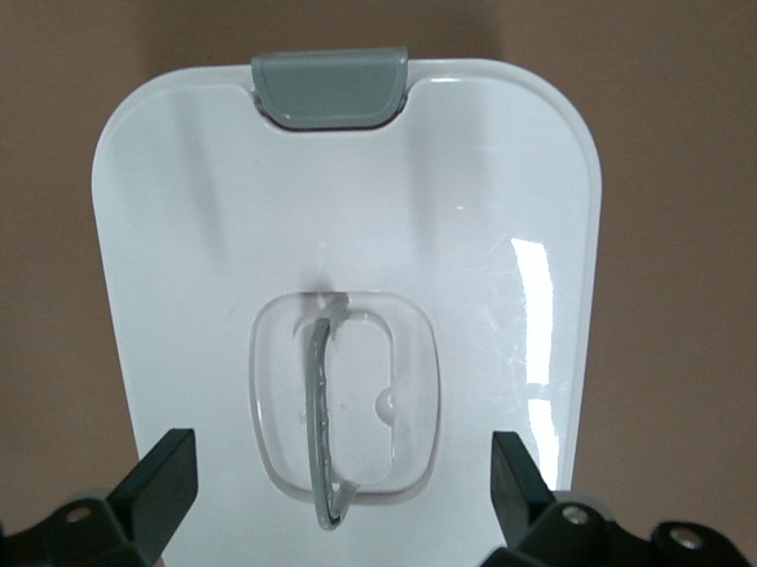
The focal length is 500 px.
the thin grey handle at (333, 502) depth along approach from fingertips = 8.0 cm.
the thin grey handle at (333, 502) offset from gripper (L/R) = Left 1.1 cm.
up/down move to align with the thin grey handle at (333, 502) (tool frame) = Down 6.2 cm.
